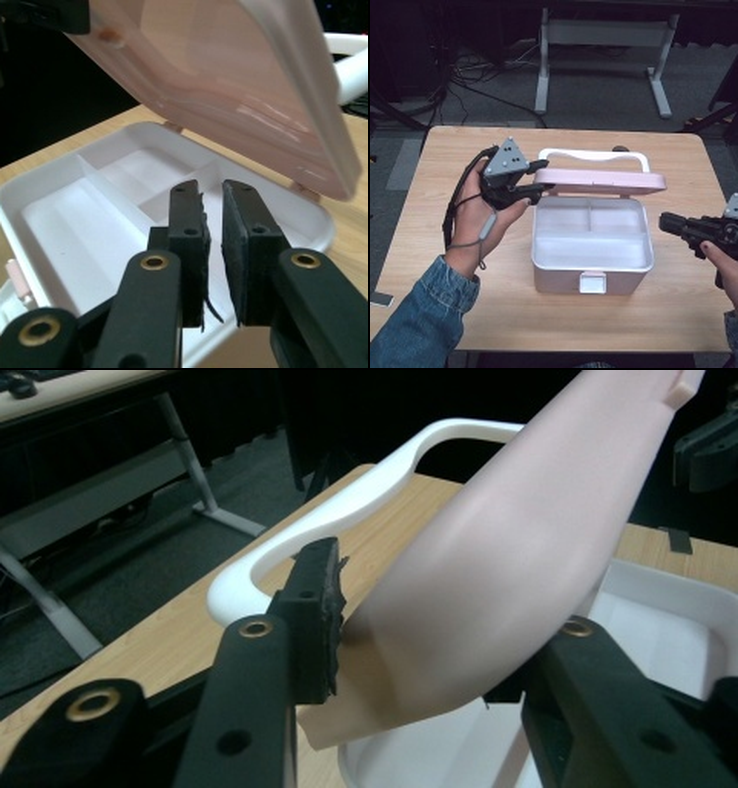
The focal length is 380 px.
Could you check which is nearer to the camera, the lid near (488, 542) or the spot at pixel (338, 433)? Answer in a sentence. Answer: Of the lid near (488, 542) and the spot at pixel (338, 433), the one in front from the camera's view is the lid near (488, 542).
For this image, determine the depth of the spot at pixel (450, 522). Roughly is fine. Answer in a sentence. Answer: The depth at the spot at pixel (450, 522) is 7 centimetres.
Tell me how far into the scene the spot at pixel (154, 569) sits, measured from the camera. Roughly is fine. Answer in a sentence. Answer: The distance between the lens and the spot at pixel (154, 569) is 159 centimetres.
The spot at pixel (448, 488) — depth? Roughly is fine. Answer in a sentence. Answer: The distance between the lens and the spot at pixel (448, 488) is 59 centimetres.
